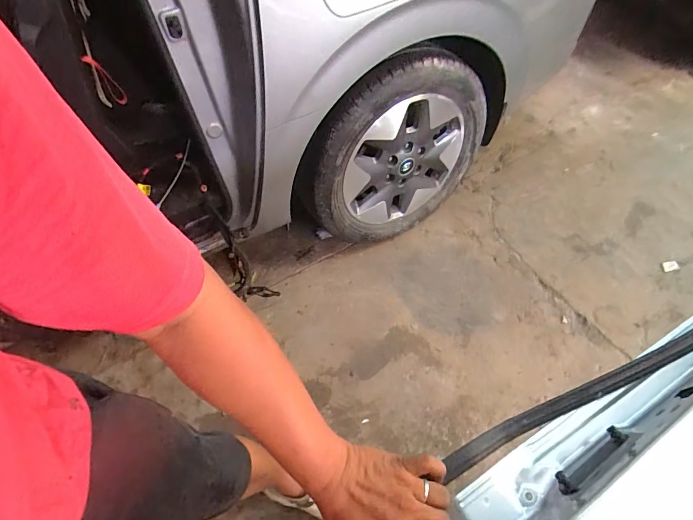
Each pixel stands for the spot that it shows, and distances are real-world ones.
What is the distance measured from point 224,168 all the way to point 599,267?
137.1cm

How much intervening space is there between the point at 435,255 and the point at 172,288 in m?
1.34

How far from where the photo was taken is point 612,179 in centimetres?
181.3

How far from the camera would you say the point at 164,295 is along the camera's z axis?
28.9cm

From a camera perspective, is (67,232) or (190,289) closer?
(67,232)

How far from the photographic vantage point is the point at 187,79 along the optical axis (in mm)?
862

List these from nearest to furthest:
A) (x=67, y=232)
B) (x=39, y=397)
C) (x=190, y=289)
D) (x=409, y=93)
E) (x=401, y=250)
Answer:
(x=67, y=232)
(x=190, y=289)
(x=39, y=397)
(x=409, y=93)
(x=401, y=250)

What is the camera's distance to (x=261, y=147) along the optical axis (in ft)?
3.31

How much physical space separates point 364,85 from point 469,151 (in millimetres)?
613

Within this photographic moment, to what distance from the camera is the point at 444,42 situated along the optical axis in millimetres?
1140

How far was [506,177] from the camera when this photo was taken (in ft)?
5.97

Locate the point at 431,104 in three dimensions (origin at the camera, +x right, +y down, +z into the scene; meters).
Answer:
(0.268, -0.492, 1.271)

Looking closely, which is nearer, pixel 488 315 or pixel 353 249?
pixel 488 315

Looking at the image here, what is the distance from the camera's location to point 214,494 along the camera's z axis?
2.131 ft

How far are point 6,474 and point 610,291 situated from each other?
1.65 meters

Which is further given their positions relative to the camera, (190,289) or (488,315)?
(488,315)

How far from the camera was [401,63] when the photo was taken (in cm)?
113.1

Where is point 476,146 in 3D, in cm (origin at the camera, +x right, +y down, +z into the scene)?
(49.7, -43.3, 153.0)

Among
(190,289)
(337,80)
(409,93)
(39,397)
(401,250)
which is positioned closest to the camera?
(190,289)

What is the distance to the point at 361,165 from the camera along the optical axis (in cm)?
126.7

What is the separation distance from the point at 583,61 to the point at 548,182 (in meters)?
1.05

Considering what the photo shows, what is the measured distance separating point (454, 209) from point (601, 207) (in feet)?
2.10

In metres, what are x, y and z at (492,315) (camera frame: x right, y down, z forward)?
(0.509, 0.193, 1.395)
